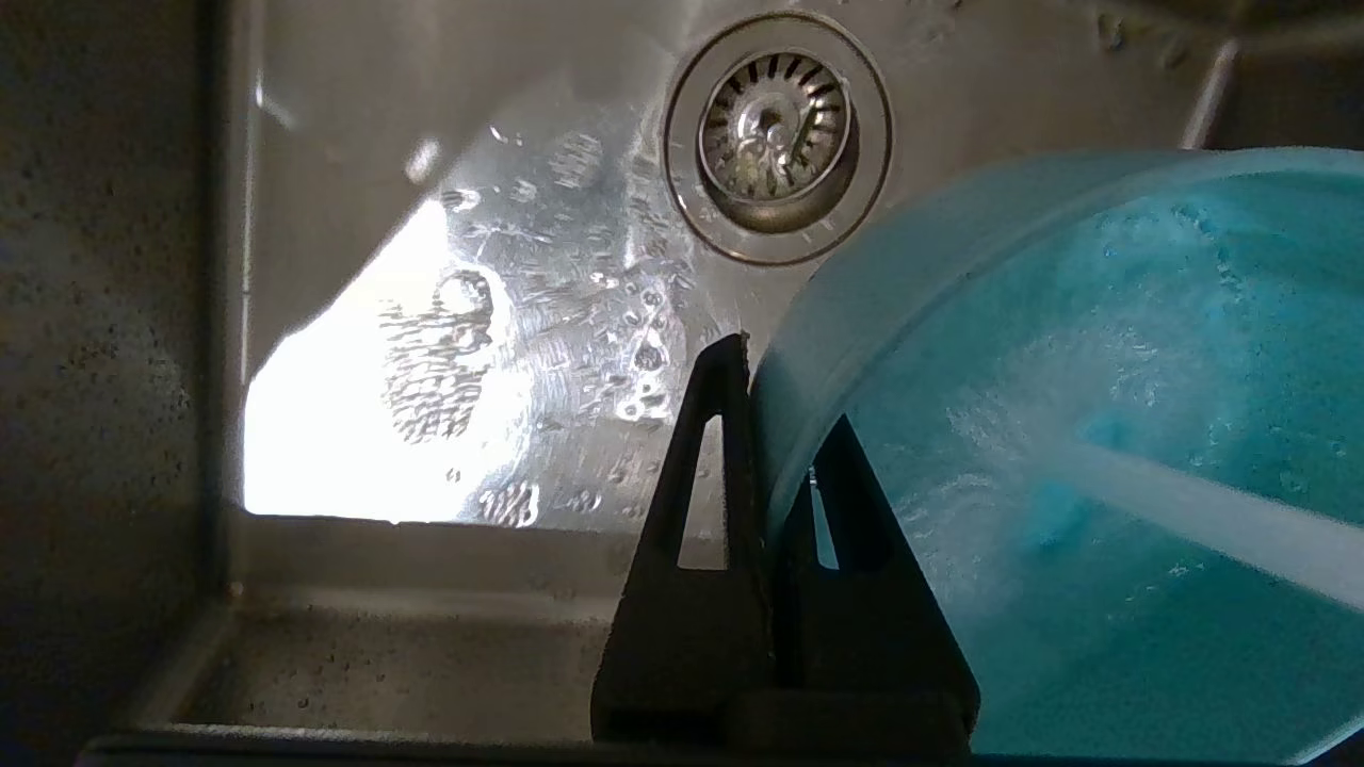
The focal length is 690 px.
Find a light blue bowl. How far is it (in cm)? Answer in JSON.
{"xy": [1105, 299], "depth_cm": 14.5}
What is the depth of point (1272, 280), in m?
0.13
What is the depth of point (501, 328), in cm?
33.1
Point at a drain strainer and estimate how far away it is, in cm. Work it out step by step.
Position in the image: (779, 118)
Edges: (667, 140), (888, 140)
Size in pixels = 888 − 667 = 221 px
True size ≈ 10.9 cm
Depth = focal length × true size / size in pixels = 690 × 10.9 / 221 = 34.0 cm
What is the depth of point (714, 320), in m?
0.35
